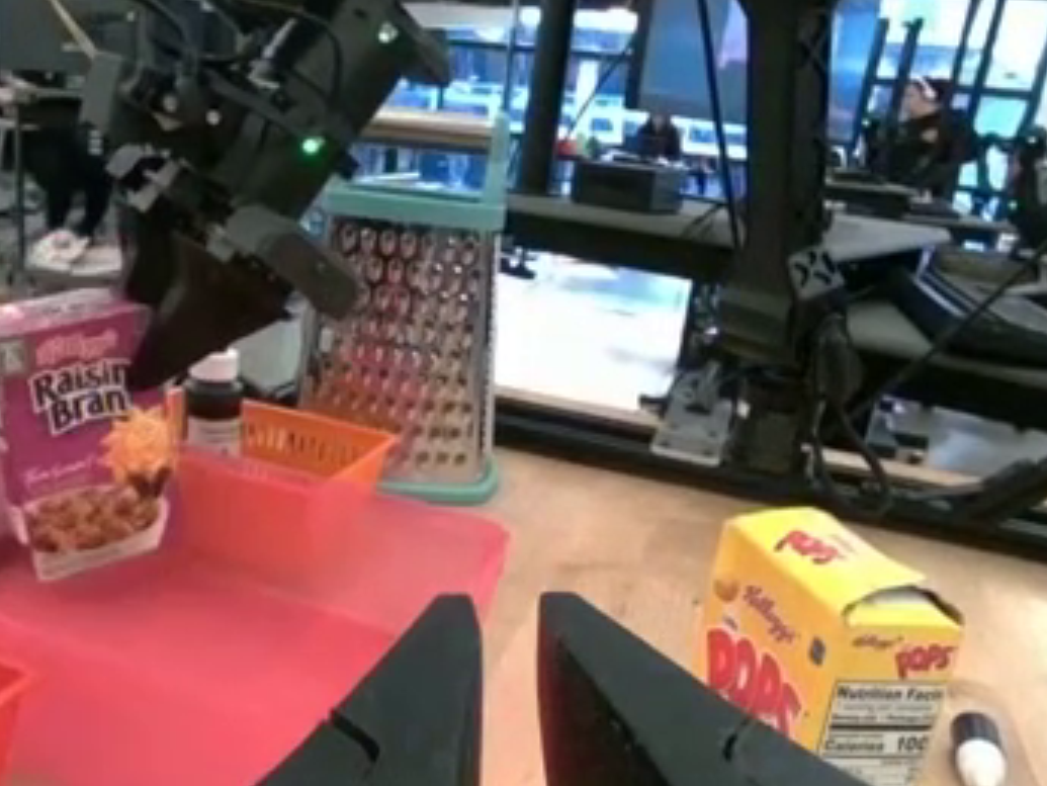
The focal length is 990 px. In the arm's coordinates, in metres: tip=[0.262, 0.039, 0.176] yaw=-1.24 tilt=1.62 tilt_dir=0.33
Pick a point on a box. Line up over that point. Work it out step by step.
Box: pixel (77, 441)
Going straight down, the gripper lands: below the picture
Error right in the picture ≈ -0.148 m
Error up in the picture ≈ 0.319 m
Picture right, in the arm's axes = (cos(yaw), sin(yaw)) = (cos(-1.24), sin(-1.24)) = (0.325, -0.946)
Picture up, in the arm's axes = (-sin(yaw), cos(yaw)) = (0.946, 0.325)
Move = error right × picture right + error up × picture up = -0.148 × (0.325, -0.946) + 0.319 × (0.946, 0.325) = (0.254, 0.244) m
Goal = tip + move = (0.262, 0.039) + (0.254, 0.244) = (0.516, 0.283) m
Length of the move = √(0.254² + 0.244²) = 0.352 m
Lined up to begin with (within 0.02 m)? 0.352 ≥ 0.02, so no
